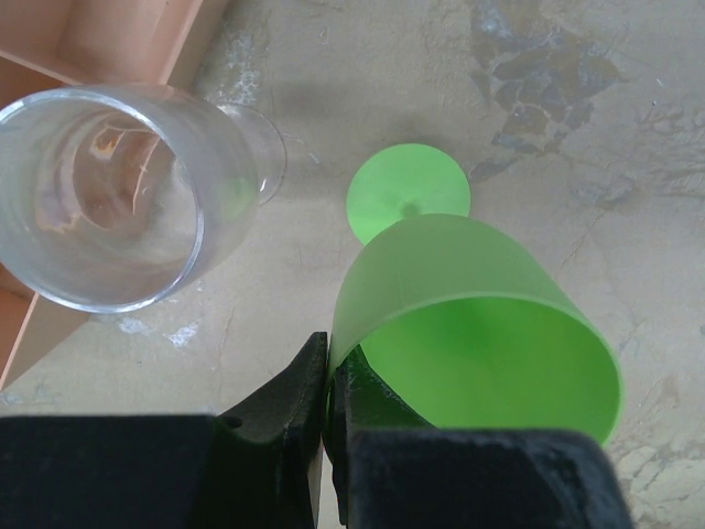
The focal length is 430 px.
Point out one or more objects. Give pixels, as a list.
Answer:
- clear glass [105,198]

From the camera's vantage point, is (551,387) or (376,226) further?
(376,226)

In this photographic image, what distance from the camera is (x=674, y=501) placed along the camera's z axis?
40.2cm

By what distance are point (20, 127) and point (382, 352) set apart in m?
0.134

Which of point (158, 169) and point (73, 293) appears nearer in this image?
point (73, 293)

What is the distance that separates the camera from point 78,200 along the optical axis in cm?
13.6

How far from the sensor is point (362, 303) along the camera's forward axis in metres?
0.118

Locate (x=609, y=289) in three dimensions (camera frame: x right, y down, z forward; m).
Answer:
(0.194, 0.016, 0.327)

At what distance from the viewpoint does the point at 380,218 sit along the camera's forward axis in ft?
0.846

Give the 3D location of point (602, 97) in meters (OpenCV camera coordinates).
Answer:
(0.162, -0.113, 0.281)

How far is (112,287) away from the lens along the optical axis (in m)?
0.124

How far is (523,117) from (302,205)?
0.520 feet

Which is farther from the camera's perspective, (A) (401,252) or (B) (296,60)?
(B) (296,60)

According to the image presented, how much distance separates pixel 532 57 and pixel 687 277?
0.688 ft

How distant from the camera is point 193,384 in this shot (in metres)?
0.328

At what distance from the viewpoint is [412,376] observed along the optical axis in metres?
0.171

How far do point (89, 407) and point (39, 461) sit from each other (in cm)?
35.3

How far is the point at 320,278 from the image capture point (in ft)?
1.010
